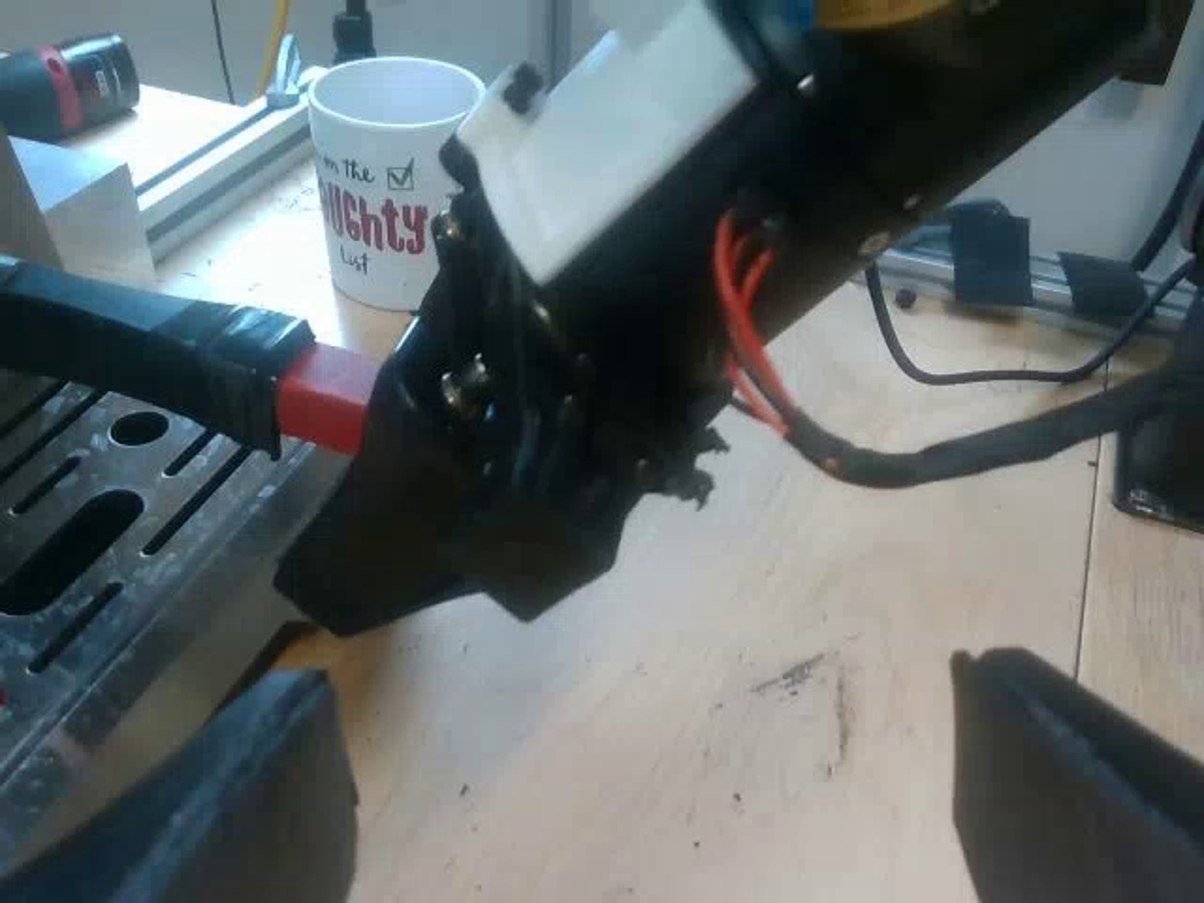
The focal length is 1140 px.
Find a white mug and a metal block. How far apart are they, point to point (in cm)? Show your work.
White mug: pixel (386, 179), depth ≈ 50.6 cm
Metal block: pixel (76, 211), depth ≈ 46.5 cm
Gap in the image plane ≈ 11.9 cm
Depth gap = 50.6 - 46.5 = 4.1 cm
Distance = √(gap in the image plane² + depth gap²) = √(11.9² + 4.1²) = 12.6 cm
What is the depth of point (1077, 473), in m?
0.491
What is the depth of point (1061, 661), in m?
0.408
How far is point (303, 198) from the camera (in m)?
0.630
